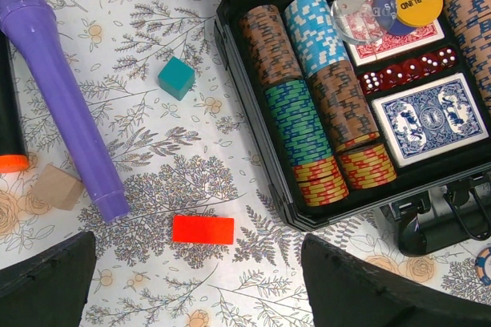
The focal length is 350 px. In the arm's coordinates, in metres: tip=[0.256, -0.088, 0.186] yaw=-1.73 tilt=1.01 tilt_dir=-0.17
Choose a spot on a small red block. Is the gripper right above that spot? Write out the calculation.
Small red block: pixel (203, 229)
Where the gripper would land: (193, 241)
Offset right in the picture ~ 0.008 m
Offset up in the picture ~ 0.010 m
Picture right, in the arm's axes = (cos(yaw), sin(yaw)) = (cos(-1.73), sin(-1.73)) = (-0.159, -0.987)
Picture up, in the arm's axes = (-sin(yaw), cos(yaw)) = (0.987, -0.159)
Move = offset right * picture right + offset up * picture up = 0.008 * (-0.159, -0.987) + 0.010 * (0.987, -0.159) = (0.009, -0.009) m
New position = tip + move = (0.256, -0.088) + (0.009, -0.009) = (0.265, -0.097) m
Length of the move = sqrt(0.009**2 + (-0.009)**2) = 0.013 m
Lined up (within 0.02 m)? 0.013 < 0.02, so yes
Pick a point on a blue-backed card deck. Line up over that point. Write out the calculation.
Blue-backed card deck: pixel (429, 119)
Where the gripper would land: (193, 241)
Offset right in the picture ~ 0.215 m
Offset up in the picture ~ 0.111 m
Picture right, in the arm's axes = (cos(yaw), sin(yaw)) = (cos(-1.73), sin(-1.73)) = (-0.159, -0.987)
Picture up, in the arm's axes = (-sin(yaw), cos(yaw)) = (0.987, -0.159)
Move = offset right * picture right + offset up * picture up = 0.215 * (-0.159, -0.987) + 0.111 * (0.987, -0.159) = (0.075, -0.230) m
New position = tip + move = (0.256, -0.088) + (0.075, -0.230) = (0.331, -0.318) m
Length of the move = sqrt(0.075**2 + (-0.230)**2) = 0.242 m
Lined up to begin with (within 0.02 m)? 0.242 >= 0.02, so no
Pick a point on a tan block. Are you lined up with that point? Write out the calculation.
Tan block: pixel (57, 186)
Where the gripper would land: (193, 241)
Offset right in the picture ~ -0.117 m
Offset up in the picture ~ 0.047 m
Picture right, in the arm's axes = (cos(yaw), sin(yaw)) = (cos(-1.73), sin(-1.73)) = (-0.159, -0.987)
Picture up, in the arm's axes = (-sin(yaw), cos(yaw)) = (0.987, -0.159)
Move = offset right * picture right + offset up * picture up = -0.117 * (-0.159, -0.987) + 0.047 * (0.987, -0.159) = (0.065, 0.108) m
New position = tip + move = (0.256, -0.088) + (0.065, 0.108) = (0.321, 0.020) m
Length of the move = sqrt(0.065**2 + 0.108**2) = 0.126 m
Lined up (within 0.02 m)? 0.126 >= 0.02, so no
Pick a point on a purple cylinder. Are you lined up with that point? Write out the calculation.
Purple cylinder: pixel (58, 103)
Where the gripper would land: (193, 241)
Offset right in the picture ~ -0.118 m
Offset up in the picture ~ 0.120 m
Picture right, in the arm's axes = (cos(yaw), sin(yaw)) = (cos(-1.73), sin(-1.73)) = (-0.159, -0.987)
Picture up, in the arm's axes = (-sin(yaw), cos(yaw)) = (0.987, -0.159)
Move = offset right * picture right + offset up * picture up = -0.118 * (-0.159, -0.987) + 0.120 * (0.987, -0.159) = (0.137, 0.097) m
New position = tip + move = (0.256, -0.088) + (0.137, 0.097) = (0.393, 0.009) m
Length of the move = sqrt(0.137**2 + 0.097**2) = 0.168 m
Lined up (within 0.02 m)? 0.168 >= 0.02, so no
